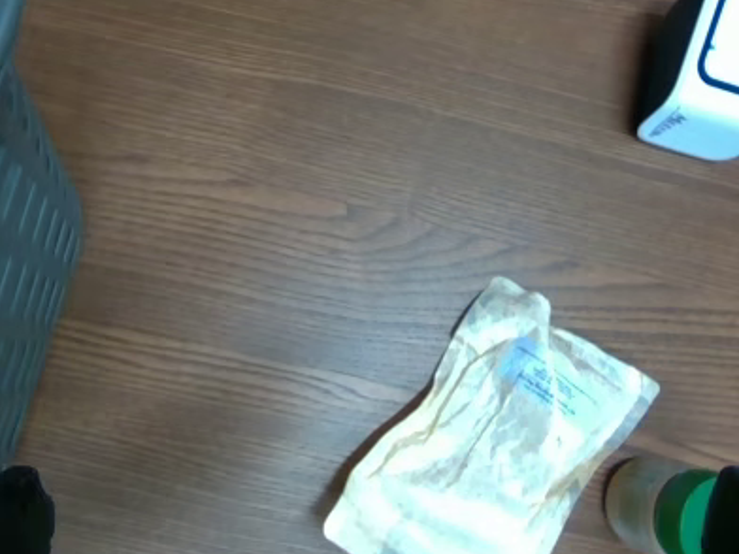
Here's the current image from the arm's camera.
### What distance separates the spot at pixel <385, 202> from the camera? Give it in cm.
approximately 46.3 centimeters

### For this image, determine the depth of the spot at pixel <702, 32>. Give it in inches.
approximately 17.5 inches

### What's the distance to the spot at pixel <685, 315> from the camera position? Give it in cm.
approximately 49.2 centimeters

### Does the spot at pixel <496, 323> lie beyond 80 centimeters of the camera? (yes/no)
no

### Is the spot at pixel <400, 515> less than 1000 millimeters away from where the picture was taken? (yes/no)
yes

